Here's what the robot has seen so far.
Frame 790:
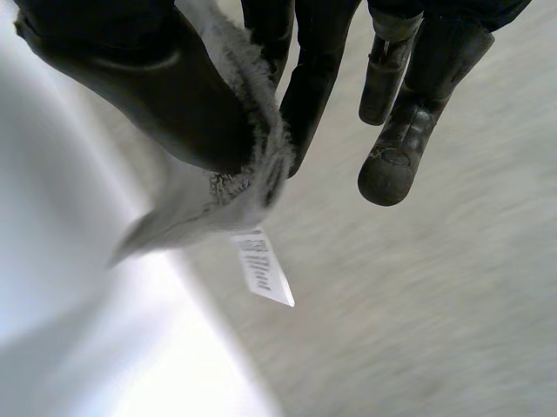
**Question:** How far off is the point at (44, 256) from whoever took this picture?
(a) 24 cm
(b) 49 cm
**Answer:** b

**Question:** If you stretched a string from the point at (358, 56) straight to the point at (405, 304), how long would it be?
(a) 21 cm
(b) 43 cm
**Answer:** b

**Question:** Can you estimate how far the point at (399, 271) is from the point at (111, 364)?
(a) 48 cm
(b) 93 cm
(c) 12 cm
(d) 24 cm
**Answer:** a

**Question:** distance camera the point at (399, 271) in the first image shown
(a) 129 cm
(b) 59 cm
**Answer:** b

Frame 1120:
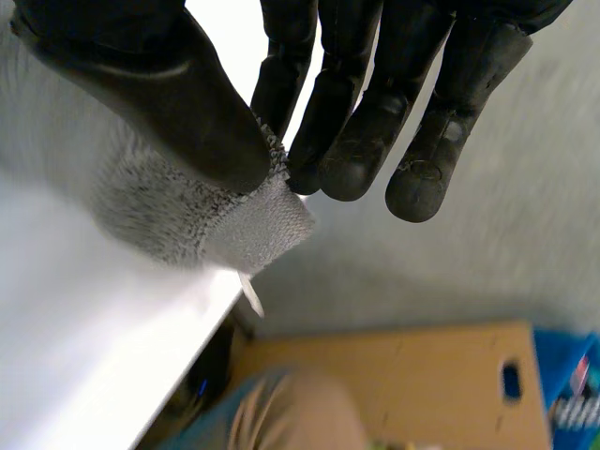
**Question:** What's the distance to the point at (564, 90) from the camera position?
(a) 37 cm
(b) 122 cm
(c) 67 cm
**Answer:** c

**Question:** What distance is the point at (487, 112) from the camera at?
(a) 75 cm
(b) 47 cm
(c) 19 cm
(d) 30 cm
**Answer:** a

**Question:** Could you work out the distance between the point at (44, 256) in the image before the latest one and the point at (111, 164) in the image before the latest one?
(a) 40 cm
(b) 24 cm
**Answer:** b

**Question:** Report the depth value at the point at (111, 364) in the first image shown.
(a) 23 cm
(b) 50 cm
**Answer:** b

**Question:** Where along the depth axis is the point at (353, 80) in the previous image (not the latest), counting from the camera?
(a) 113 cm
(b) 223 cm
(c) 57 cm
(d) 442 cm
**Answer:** c

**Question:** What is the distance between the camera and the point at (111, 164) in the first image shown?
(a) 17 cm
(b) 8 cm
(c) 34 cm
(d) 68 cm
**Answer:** d

